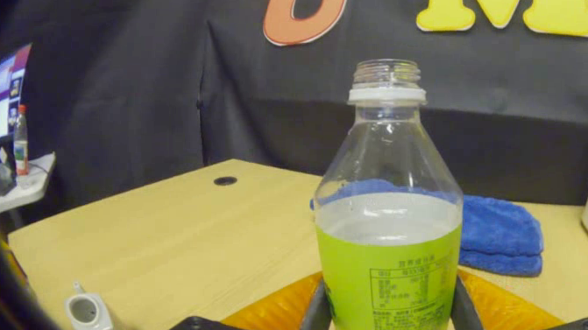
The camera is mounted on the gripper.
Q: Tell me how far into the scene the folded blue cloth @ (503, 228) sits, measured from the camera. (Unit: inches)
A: It's about 10.8in away.
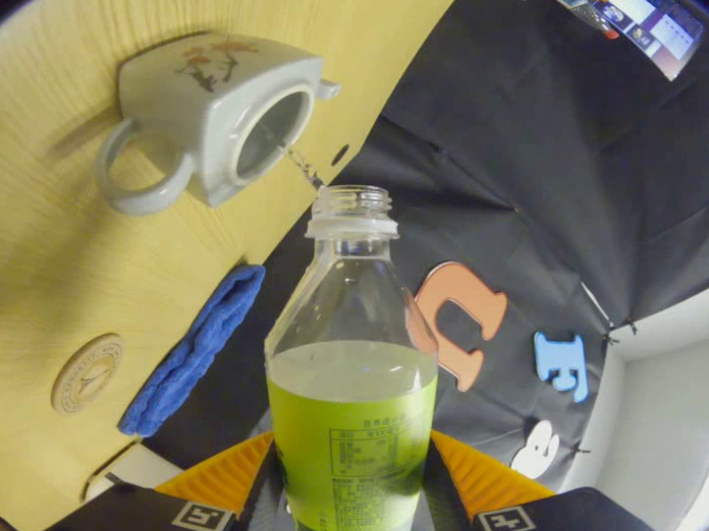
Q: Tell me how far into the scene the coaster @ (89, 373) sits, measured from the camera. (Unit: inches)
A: It's about 8.4in away.
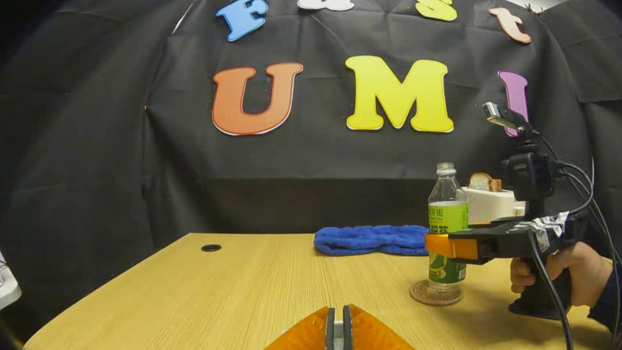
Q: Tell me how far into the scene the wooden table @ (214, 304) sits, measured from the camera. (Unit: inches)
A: It's about 11.7in away.
